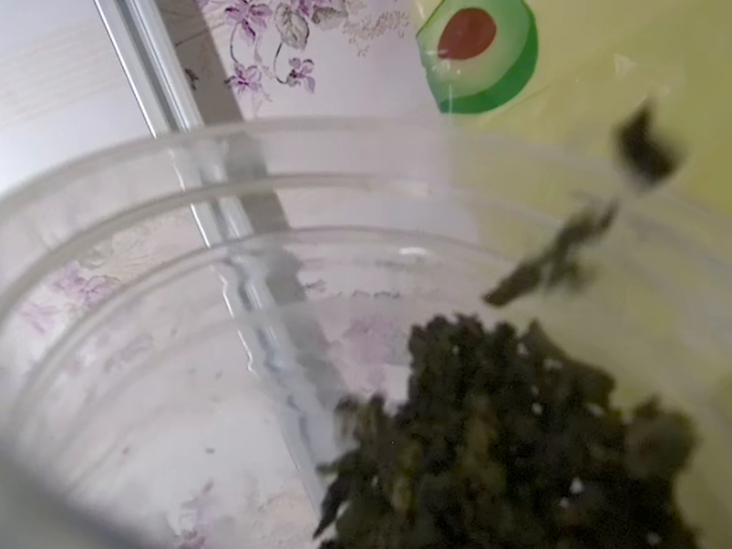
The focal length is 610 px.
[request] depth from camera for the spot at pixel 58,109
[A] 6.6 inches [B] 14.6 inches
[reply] B
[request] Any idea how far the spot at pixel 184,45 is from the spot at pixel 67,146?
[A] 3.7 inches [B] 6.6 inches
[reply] A
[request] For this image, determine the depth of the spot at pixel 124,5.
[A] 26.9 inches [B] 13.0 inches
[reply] B
